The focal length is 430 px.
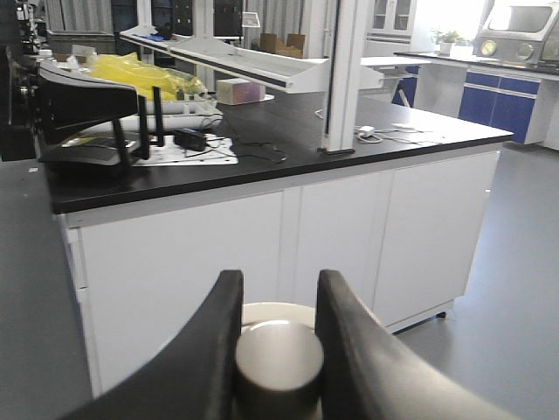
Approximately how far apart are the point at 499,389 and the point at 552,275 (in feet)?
3.128

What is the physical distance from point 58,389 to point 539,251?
2.355 m

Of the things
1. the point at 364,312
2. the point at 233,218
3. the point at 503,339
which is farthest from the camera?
the point at 503,339

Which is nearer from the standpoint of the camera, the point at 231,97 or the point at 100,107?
the point at 100,107

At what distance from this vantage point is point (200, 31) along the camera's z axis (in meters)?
1.952

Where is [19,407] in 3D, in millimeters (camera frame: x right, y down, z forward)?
(-770, 628, 1300)

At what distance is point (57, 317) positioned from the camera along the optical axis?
1686mm

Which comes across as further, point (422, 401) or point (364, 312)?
point (364, 312)

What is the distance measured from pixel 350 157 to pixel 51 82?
0.958 meters

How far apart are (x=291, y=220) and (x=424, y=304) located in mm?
813

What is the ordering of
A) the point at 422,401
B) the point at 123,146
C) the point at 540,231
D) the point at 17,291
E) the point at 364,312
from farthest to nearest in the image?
the point at 540,231, the point at 17,291, the point at 123,146, the point at 364,312, the point at 422,401

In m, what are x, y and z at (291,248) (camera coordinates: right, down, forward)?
(0.040, 0.147, 1.229)

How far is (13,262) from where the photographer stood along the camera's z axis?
2034mm

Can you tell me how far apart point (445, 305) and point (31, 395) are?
1.512 meters

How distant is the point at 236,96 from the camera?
1811mm

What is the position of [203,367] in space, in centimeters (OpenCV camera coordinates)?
(-1.3, 3.0, 7.5)

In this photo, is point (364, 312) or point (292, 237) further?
point (292, 237)

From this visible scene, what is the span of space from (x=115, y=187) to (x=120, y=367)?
476 millimetres

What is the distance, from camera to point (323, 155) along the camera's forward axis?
1.203m

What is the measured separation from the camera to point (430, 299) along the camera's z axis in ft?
5.578

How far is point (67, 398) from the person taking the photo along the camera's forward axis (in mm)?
1334

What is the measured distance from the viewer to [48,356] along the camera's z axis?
149.2 cm

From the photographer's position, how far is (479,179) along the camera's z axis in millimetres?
1555
